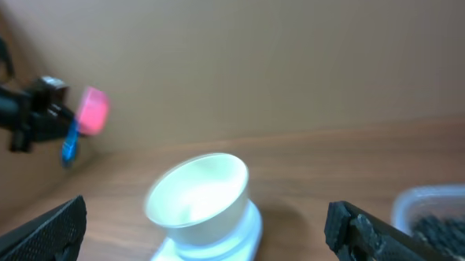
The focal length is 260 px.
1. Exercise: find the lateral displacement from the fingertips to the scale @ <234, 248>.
right: 1.3 in
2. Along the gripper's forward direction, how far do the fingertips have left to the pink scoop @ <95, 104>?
11.7 in
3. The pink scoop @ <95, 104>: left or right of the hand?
left
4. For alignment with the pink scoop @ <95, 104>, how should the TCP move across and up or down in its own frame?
left: 7.2 in and down: 2.9 in
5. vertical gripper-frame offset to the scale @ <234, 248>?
down: 9.4 in
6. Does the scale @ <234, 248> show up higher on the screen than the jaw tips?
no
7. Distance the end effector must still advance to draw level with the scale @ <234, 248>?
6.9 in
